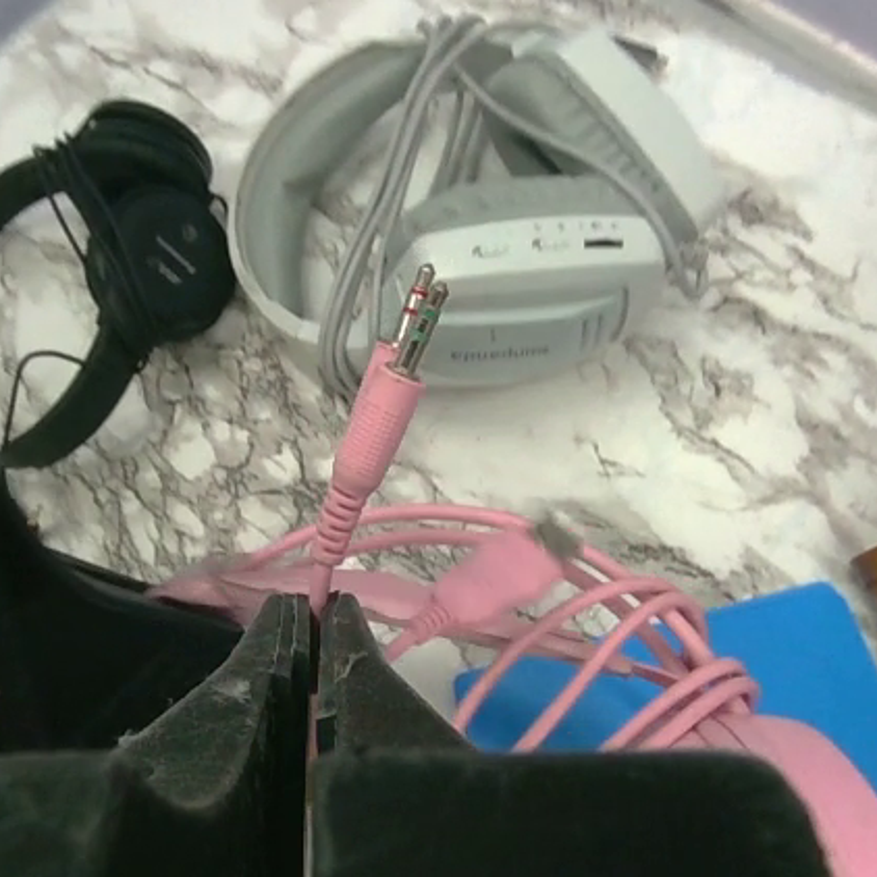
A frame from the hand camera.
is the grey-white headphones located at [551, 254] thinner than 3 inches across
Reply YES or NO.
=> NO
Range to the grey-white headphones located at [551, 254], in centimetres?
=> The camera is 28.7 centimetres from the grey-white headphones located at [551, 254].
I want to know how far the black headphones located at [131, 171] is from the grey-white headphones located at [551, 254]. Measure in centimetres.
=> I get 20.4 centimetres.
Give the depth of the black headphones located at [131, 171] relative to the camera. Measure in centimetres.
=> The depth is 37.4 centimetres.
